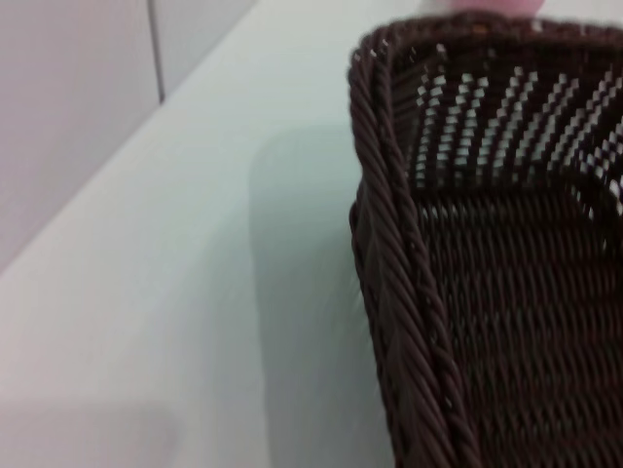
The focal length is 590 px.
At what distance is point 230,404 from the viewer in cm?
28.7

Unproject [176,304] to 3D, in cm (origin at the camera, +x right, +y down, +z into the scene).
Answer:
(-6.7, 3.5, 30.9)

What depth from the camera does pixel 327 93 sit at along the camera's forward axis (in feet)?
1.348

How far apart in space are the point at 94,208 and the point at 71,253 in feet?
0.100

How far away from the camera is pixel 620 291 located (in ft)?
1.167

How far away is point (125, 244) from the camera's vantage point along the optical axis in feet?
1.058

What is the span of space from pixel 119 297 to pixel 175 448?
8.2cm

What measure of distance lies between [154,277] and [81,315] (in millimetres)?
40

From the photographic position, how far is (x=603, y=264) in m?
0.363

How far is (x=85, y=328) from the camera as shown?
0.296 m

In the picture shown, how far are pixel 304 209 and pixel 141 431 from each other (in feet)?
0.492

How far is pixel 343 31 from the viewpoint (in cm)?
44.5

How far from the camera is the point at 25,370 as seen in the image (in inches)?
11.09

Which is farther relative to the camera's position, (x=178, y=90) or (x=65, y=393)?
(x=178, y=90)

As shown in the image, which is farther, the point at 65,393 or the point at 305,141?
the point at 305,141

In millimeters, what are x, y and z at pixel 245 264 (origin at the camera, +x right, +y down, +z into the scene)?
(-33, 15, 326)

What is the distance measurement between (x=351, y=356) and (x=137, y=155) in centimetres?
17.1

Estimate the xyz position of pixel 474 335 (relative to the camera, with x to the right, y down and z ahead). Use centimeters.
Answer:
(9.3, 5.4, 32.7)

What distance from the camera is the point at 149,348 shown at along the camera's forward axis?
11.62 inches

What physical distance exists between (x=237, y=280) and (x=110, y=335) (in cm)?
6.9
